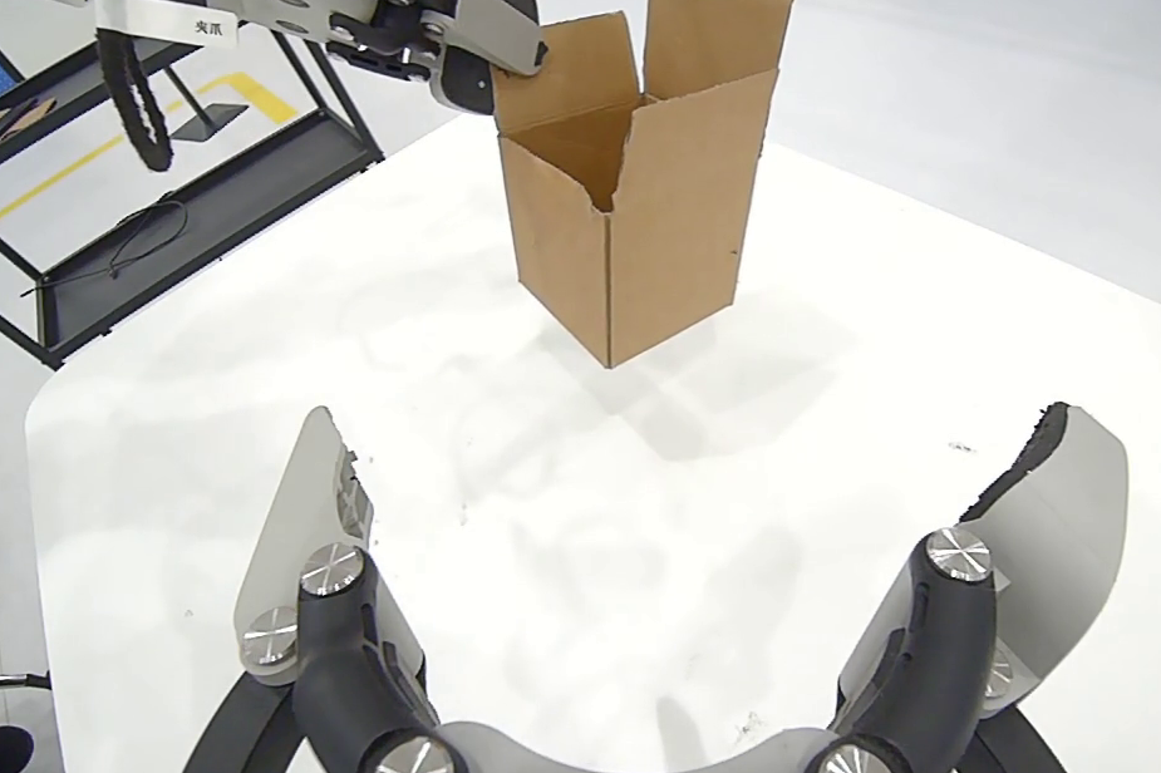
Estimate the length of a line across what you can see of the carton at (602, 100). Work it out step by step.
Real span ≈ 11.6 cm
Edges: (496, 78), (765, 135)
Span in the image = √((765 - 496)² + (135 - 78)²) = 275 px
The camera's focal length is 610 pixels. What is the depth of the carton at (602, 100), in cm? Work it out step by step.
Depth = focal length × real span / span in the image = 610 × 11.6 / 275 = 25.7 cm
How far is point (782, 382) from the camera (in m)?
0.345
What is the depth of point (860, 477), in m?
0.302
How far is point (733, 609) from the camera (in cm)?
27.7
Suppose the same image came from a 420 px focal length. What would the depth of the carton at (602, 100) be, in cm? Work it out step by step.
Depth = focal length × real span / span in the image = 420 × 11.6 / 275 = 17.7 cm
